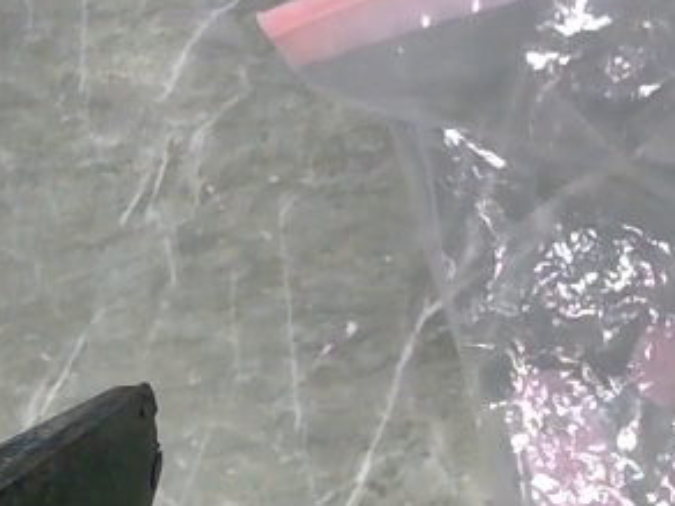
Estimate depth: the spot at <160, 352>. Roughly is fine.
0.43 m
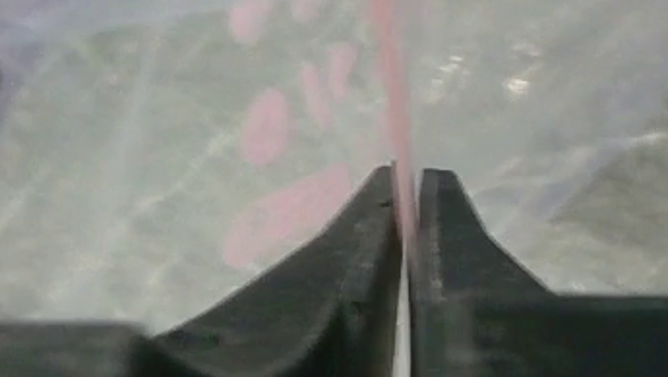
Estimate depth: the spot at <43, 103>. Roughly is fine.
0.61 m
